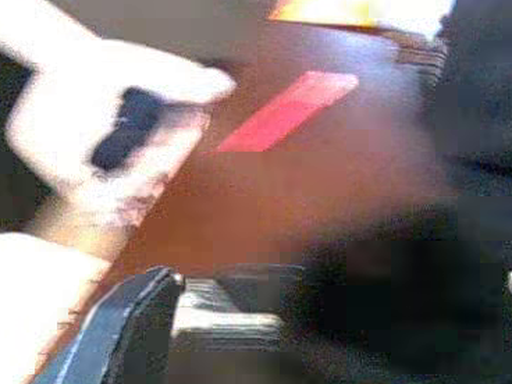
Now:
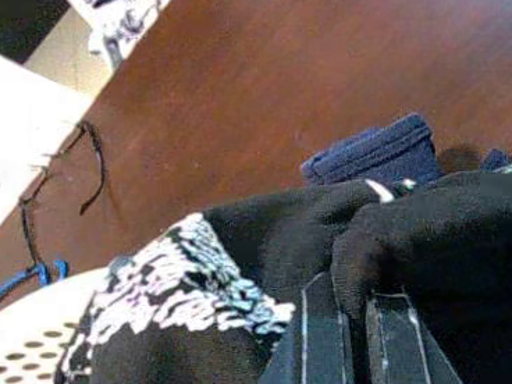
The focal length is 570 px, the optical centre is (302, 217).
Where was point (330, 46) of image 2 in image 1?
[305, 190]
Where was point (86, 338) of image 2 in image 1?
hidden
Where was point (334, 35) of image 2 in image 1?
[307, 181]
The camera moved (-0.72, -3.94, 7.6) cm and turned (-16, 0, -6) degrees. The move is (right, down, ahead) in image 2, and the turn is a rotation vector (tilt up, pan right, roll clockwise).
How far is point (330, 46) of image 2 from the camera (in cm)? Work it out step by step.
Same point in image 1: (305, 190)
Lens distortion: small
Corrected for the turn = (305, 190) rotated by (16, 0, 6) degrees = (317, 25)
Parallax in y = 25 - 46 = -21 px
Pixels from centre = 25 - 217 = -192 px
Depth = (focal length * move down - pixels from centre * move ahead) / parallax = (570 * (-3.94) - (-192) * 7.6) / (-21) = (-2245.8 - (-1459.2)) / (-21) = -786.6 / (-21) = 37.5 cm
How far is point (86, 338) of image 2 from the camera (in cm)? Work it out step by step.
Same point in image 1: hidden, so can't triangulate
Estimated depth ~ 13.0 cm
